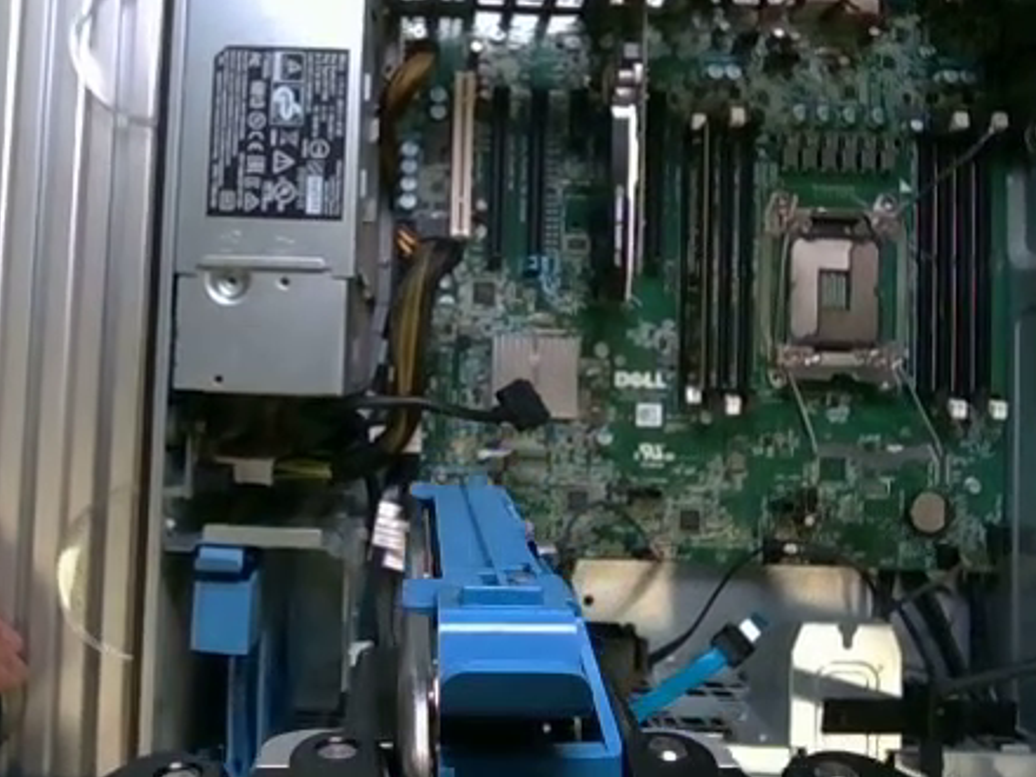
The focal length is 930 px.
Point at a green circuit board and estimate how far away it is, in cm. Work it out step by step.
Location: (759, 333)
Opposite edges: (696, 4), (714, 562)
Span in the image = √((714 − 696)² + (562 − 4)²) = 558 px
True span ≈ 29.5 cm
Distance from the camera = focal length × true span ÷ span in the image = 930 × 29.5 ÷ 558 = 49.2 cm
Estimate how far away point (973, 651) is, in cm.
48.9
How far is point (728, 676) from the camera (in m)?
0.487
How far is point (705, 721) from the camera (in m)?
0.422
